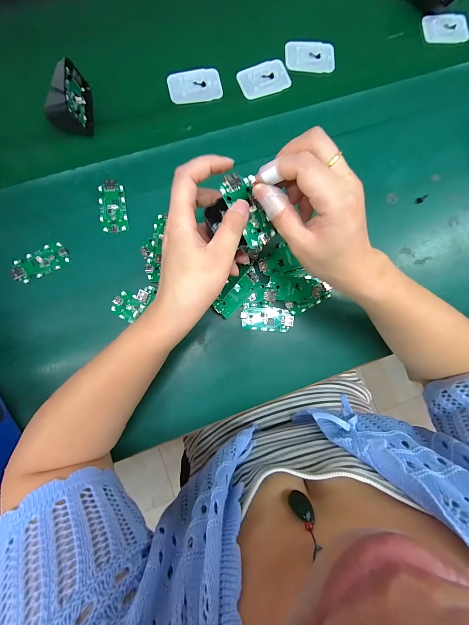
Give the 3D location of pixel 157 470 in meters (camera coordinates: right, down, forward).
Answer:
(-0.299, 0.620, 0.977)

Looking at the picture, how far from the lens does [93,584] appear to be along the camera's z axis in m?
0.15

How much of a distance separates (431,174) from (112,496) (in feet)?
1.70

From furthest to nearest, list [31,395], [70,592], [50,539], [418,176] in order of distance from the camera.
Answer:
1. [418,176]
2. [31,395]
3. [50,539]
4. [70,592]

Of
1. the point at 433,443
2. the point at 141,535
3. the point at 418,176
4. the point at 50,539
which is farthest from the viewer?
the point at 418,176

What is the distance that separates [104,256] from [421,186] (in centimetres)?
42.5

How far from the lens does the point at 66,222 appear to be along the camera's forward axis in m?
0.30

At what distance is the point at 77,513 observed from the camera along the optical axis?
18.0 centimetres

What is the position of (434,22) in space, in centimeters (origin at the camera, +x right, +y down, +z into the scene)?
(29.6, -42.8, 36.9)

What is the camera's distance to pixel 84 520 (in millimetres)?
178

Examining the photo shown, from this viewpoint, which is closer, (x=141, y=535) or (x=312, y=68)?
(x=141, y=535)

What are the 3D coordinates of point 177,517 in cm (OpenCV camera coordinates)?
(-5.1, 18.3, 22.3)

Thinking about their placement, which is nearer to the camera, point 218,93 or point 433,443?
point 433,443

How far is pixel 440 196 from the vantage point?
1.114ft

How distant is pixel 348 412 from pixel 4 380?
38.3 centimetres

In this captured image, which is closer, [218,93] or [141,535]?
[141,535]

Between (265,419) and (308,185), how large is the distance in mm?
289

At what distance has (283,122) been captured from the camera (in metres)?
0.33

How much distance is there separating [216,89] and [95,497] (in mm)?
475

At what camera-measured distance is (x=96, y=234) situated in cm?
30.0

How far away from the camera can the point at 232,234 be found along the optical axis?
0.19 meters

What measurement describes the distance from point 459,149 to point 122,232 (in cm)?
46.2

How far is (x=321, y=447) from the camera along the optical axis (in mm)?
241
